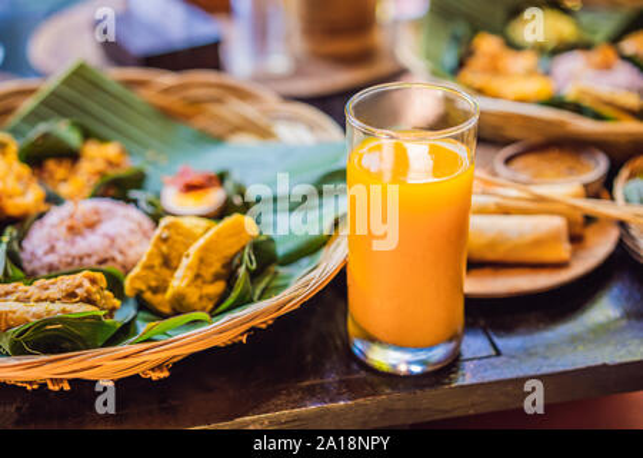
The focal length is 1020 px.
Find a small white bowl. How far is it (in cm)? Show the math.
Position in the image: (530, 146)
Endpoints: (493, 158), (607, 169)
Span in the image = √((607 - 493)² + (169 - 158)²) = 115 px
Physical span ≈ 7.6 cm
Distance from the camera = focal length · physical span / span in the image = 1020 · 7.6 / 115 = 67.4 cm
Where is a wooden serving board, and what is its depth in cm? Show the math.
Position in the image: (545, 275)
Endpoints: (467, 295), (617, 241)
Span in the image = √((617 - 467)² + (295 - 241)²) = 159 px
Physical span ≈ 9.3 cm
Distance from the camera = focal length · physical span / span in the image = 1020 · 9.3 / 159 = 59.7 cm
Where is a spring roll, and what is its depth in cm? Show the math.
Position in the image: (527, 209)
Endpoints: (472, 199), (583, 219)
Span in the image = √((583 - 472)² + (219 - 199)²) = 113 px
Physical span ≈ 6.9 cm
Distance from the camera = focal length · physical span / span in the image = 1020 · 6.9 / 113 = 62.3 cm
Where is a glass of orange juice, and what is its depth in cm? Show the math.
Position in the image: (409, 223)
Endpoints: (403, 372), (412, 83)
Span in the image = √((412 - 403)² + (372 - 83)²) = 289 px
Physical span ≈ 14.7 cm
Distance from the camera = focal length · physical span / span in the image = 1020 · 14.7 / 289 = 51.9 cm
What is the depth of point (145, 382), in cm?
55.2
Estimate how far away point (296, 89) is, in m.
0.88
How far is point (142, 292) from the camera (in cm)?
56.1
